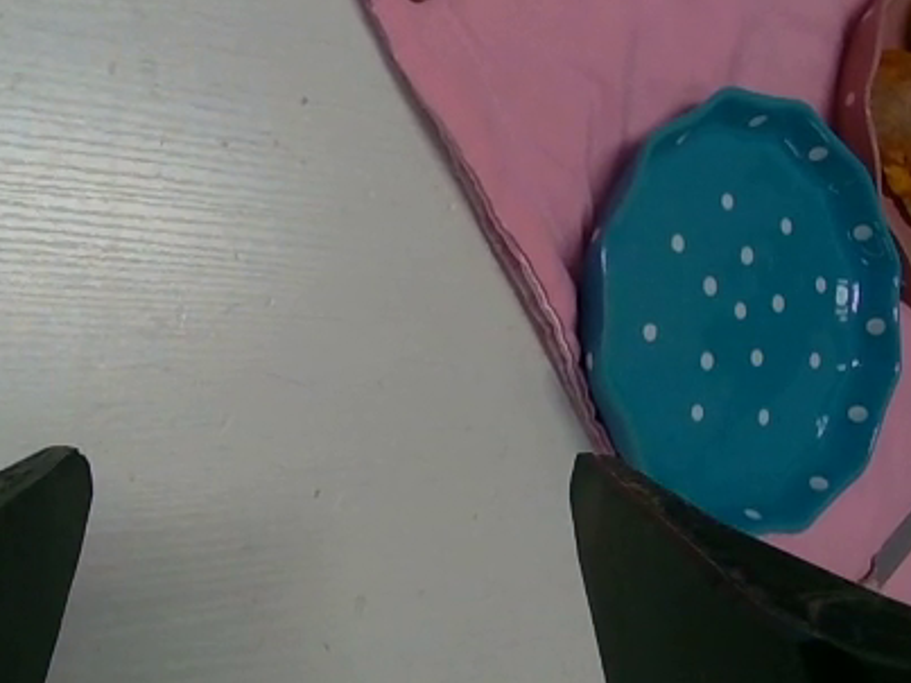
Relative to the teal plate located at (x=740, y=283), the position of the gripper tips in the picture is lower.
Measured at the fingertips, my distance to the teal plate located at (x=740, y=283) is 0.31 m.
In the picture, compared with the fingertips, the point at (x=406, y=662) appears lower.
